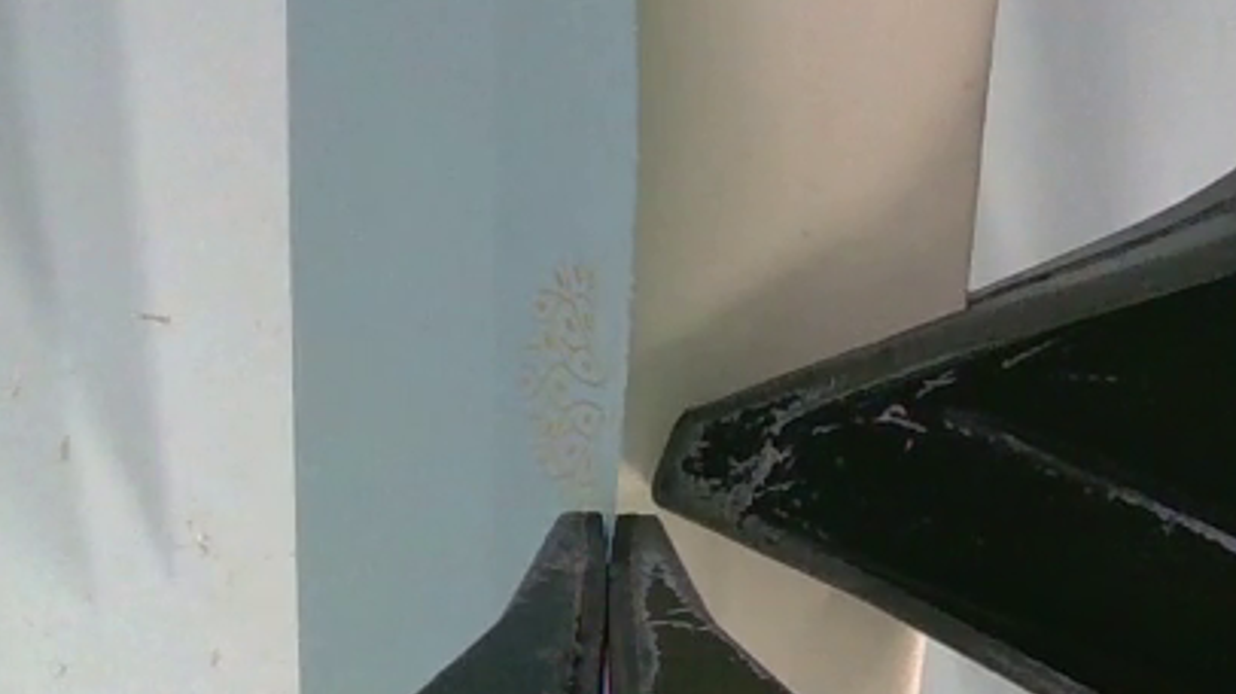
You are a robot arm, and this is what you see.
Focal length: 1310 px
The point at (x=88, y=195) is 0.0 cm above the table.
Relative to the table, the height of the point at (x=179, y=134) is 0.0 cm.
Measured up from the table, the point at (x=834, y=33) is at 21.9 cm.
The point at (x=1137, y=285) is 24.2 cm above the table.
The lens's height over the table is 32.3 cm.
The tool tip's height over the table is 20.1 cm.
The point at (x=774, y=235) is 21.0 cm above the table.
